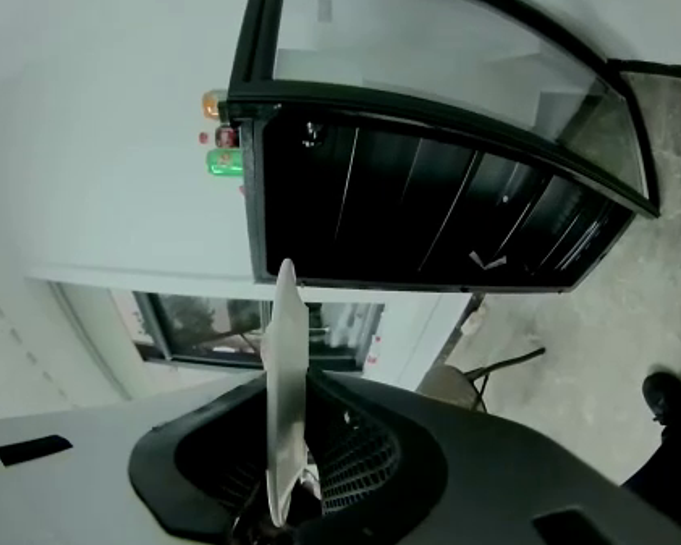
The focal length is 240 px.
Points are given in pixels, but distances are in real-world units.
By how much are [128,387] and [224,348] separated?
44.28 inches

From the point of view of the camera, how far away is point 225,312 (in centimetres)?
136.0

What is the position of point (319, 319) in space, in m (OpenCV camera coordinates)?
(-0.130, 0.305, 1.584)

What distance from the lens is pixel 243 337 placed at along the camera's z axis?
1.494 meters

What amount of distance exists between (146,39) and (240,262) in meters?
0.769

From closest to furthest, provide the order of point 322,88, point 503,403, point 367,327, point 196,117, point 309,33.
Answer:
1. point 322,88
2. point 309,33
3. point 196,117
4. point 503,403
5. point 367,327

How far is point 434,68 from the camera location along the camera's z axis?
0.962ft

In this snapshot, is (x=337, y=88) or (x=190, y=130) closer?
(x=337, y=88)

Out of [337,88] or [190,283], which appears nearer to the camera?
[337,88]

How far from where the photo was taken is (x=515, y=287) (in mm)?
626

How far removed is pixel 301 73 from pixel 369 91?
0.082 m

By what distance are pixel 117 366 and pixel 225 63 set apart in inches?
85.90

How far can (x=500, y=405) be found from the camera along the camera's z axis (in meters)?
1.004

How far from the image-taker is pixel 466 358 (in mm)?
1264

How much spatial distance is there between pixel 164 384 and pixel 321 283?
1.906 meters

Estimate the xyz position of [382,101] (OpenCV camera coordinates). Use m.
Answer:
(0.050, -0.178, 0.226)

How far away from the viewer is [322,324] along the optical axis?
5.302 feet

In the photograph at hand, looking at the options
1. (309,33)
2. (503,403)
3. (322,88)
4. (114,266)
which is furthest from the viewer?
(503,403)

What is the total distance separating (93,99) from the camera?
0.396 metres

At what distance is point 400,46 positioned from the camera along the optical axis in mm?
291

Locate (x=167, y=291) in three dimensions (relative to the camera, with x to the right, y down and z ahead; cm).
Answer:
(-72.5, 9.6, 88.3)

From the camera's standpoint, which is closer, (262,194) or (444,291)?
(262,194)

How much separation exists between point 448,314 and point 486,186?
68.1cm
